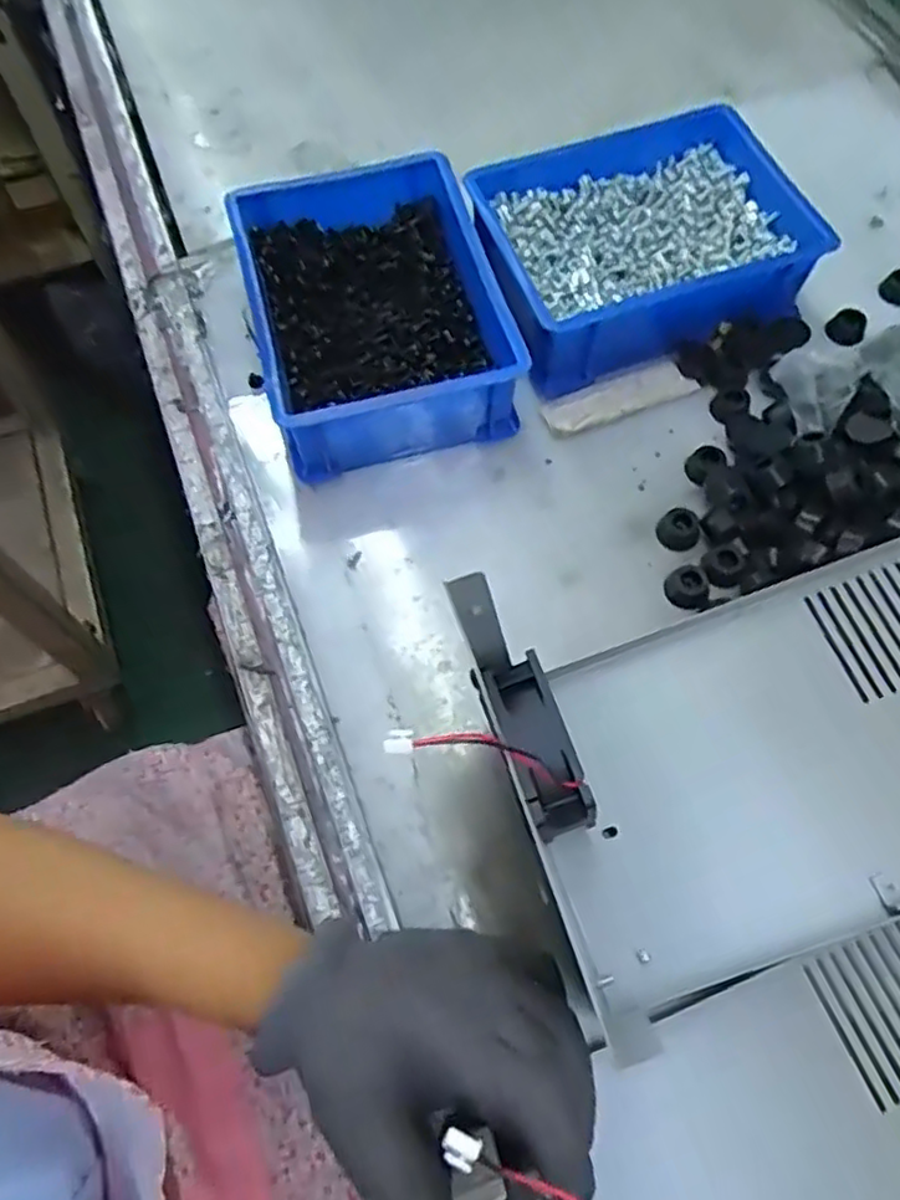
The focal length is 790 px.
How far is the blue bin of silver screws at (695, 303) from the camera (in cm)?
52.2
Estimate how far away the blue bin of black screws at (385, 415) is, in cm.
50.3
